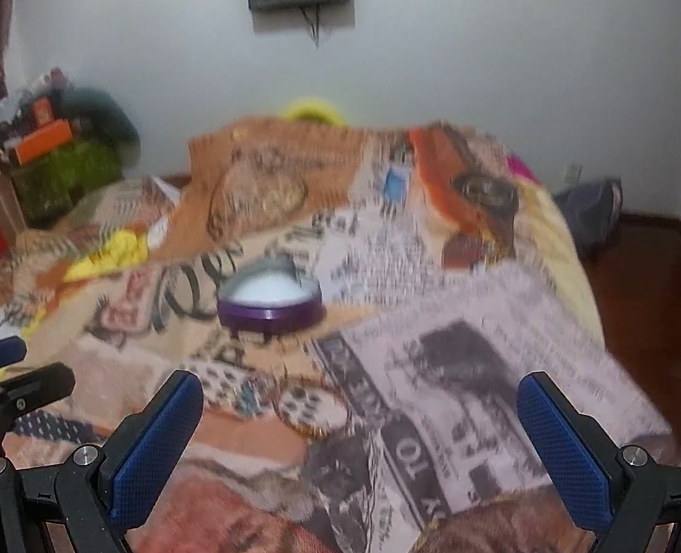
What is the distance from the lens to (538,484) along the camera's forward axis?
0.19 m

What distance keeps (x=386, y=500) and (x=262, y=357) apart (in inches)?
6.78

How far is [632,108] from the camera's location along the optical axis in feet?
3.91

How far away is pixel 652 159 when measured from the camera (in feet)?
4.31

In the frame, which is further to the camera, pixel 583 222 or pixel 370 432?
pixel 583 222

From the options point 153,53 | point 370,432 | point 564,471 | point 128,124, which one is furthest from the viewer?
point 128,124

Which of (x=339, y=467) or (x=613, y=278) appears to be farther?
(x=613, y=278)

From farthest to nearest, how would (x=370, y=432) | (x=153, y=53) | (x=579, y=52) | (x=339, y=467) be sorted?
(x=153, y=53) → (x=579, y=52) → (x=370, y=432) → (x=339, y=467)

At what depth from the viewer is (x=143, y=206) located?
3.357 ft

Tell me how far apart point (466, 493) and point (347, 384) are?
0.13 meters

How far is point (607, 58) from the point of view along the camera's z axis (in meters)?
1.08

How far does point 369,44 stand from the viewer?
125.5 cm

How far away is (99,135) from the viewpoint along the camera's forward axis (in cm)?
141.2

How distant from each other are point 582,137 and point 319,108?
1.19 metres

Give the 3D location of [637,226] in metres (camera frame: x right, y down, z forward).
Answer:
(1.602, -0.267, 1.532)

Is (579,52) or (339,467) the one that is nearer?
(339,467)

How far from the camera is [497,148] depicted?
780 millimetres

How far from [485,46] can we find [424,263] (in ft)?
4.17

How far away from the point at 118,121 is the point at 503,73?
1696 mm

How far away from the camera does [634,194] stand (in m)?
1.45

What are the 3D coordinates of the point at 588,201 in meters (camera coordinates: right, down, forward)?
(1.018, -0.306, 1.267)

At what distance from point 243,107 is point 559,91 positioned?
1365 millimetres

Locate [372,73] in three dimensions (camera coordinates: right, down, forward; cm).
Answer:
(12.0, -80.9, 133.2)
